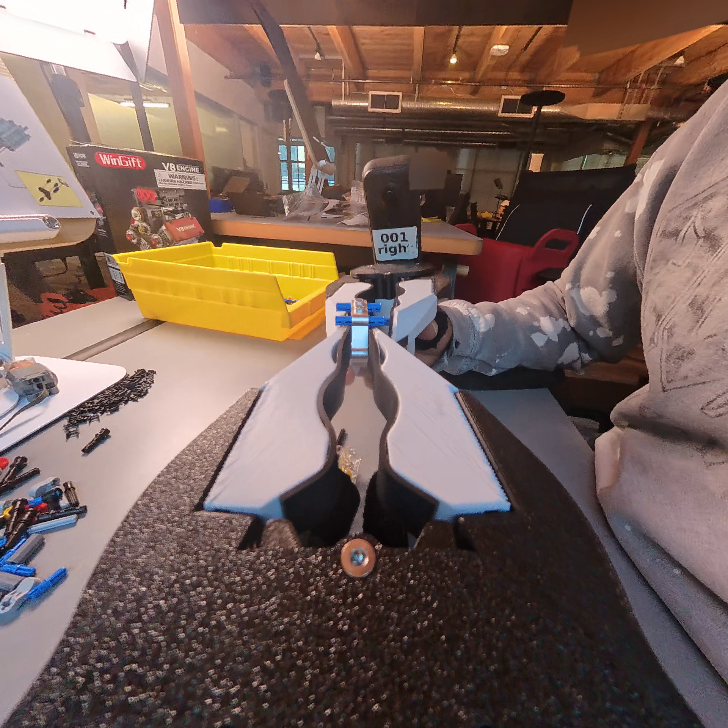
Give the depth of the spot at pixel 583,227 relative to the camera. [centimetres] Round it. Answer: roughly 109 centimetres
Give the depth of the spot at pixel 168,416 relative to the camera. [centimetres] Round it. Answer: roughly 30 centimetres
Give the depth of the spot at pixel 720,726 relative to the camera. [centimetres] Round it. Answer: roughly 14 centimetres
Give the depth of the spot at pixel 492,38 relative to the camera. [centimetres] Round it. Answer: roughly 433 centimetres
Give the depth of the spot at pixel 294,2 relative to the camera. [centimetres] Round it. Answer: roughly 321 centimetres
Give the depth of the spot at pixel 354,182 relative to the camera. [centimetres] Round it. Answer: roughly 69 centimetres
